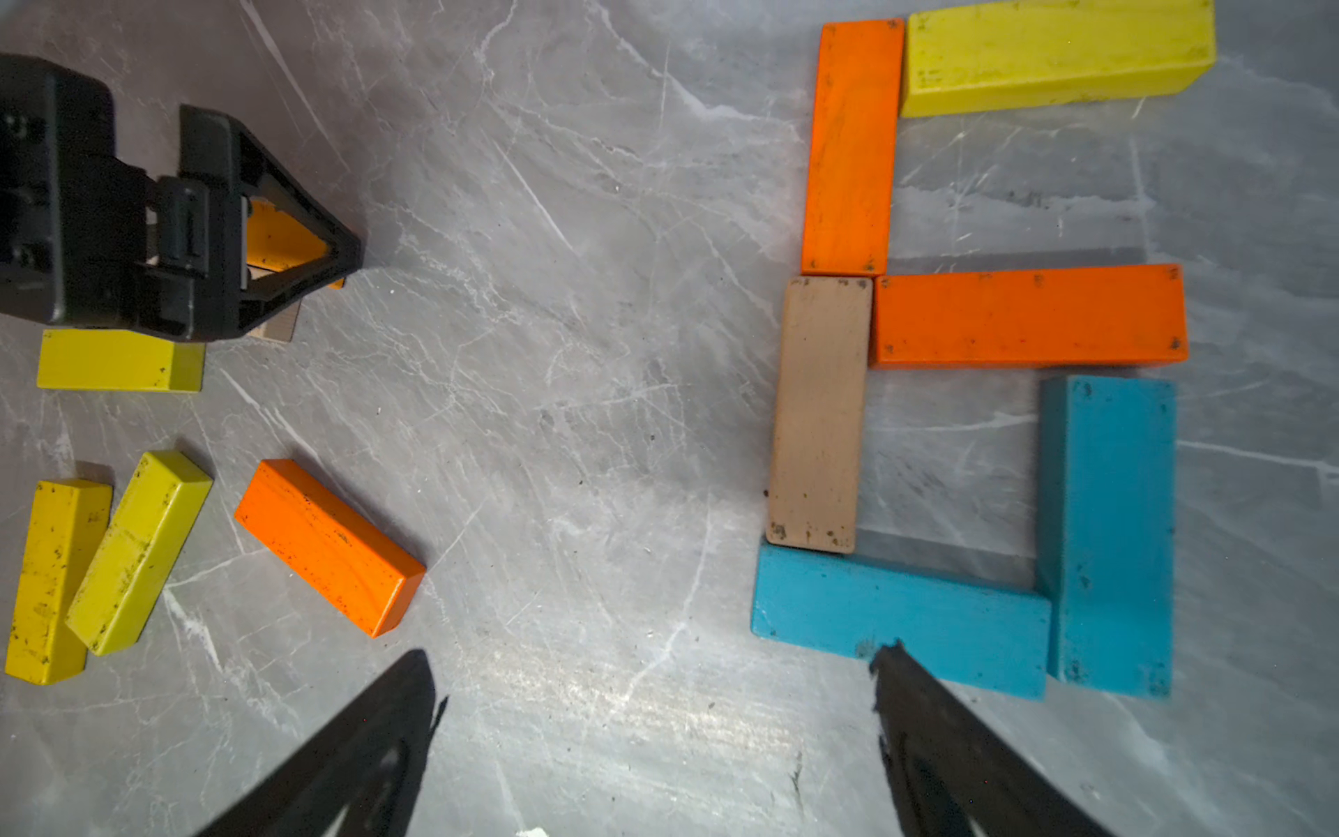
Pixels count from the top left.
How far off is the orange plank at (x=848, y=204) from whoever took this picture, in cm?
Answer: 16.9 centimeters
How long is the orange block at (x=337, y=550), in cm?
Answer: 9.2 centimeters
